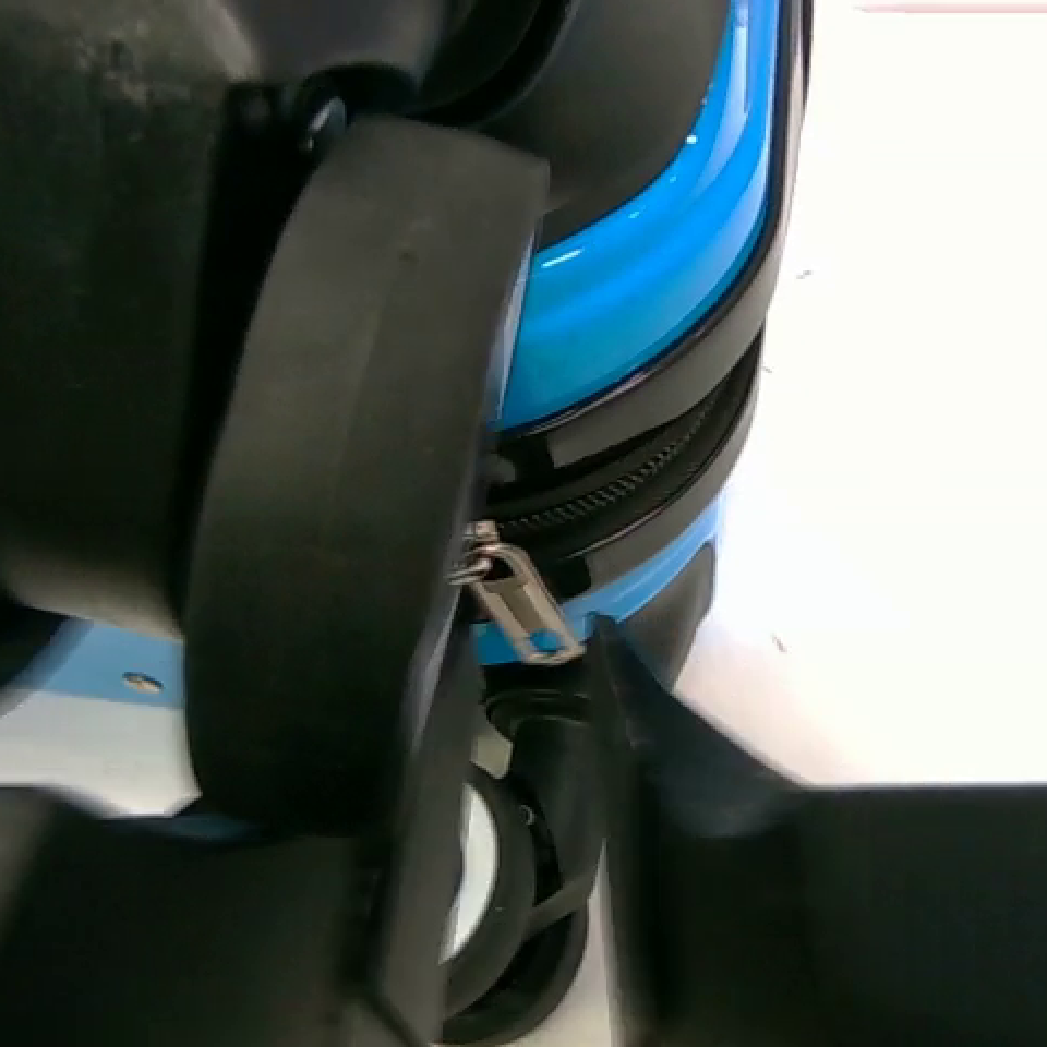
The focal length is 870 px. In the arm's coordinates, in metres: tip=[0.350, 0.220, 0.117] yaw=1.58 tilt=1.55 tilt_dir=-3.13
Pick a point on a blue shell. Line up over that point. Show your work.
Blue shell: pixel (666, 241)
Going straight down, the gripper lands at: (546, 679)
Gap right in the picture ≈ 0.031 m
Gap up in the picture ≈ 0.013 m
Picture right, in the arm's axes = (cos(yaw), sin(yaw)) = (cos(1.58), sin(1.58)) = (-0.009, 1.000)
Picture up, in the arm's axes = (-sin(yaw), cos(yaw)) = (-1.000, -0.009)
Move = gap right × picture right + gap up × picture up = 0.031 × (-0.009, 1.000) + 0.013 × (-1.000, -0.009) = (-0.013, 0.031) m
Target = tip + move = (0.350, 0.220) + (-0.013, 0.031) = (0.337, 0.251) m
Length of the move = √((-0.013)² + 0.031²) = 0.034 m
Already lined up (within 0.02 m)? 0.034 ≥ 0.02, so no
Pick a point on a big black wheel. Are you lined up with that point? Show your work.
Big black wheel: pixel (350, 437)
Going straight down, the gripper lands at: (546, 679)
Gap right in the picture ≈ 0.007 m, after correcting for the viewing angle (in raw pixels, the point is left of the landing spot)
Gap up in the picture ≈ -0.036 m, after correcting for the viewing angle (in raw pixels, the point is above the landing spot)
Picture right, in the arm's axes = (cos(yaw), sin(yaw)) = (cos(1.58), sin(1.58)) = (-0.009, 1.000)
Picture up, in the arm's axes = (-sin(yaw), cos(yaw)) = (-1.000, -0.009)
Move = gap right × picture right + gap up × picture up = 0.007 × (-0.009, 1.000) + (-0.036) × (-1.000, -0.009) = (0.036, 0.007) m
Target = tip + move = (0.350, 0.220) + (0.036, 0.007) = (0.386, 0.227) m
Length of the move = √(0.036² + 0.007²) = 0.037 m
Lined up (within 0.02 m)? 0.037 ≥ 0.02, so no
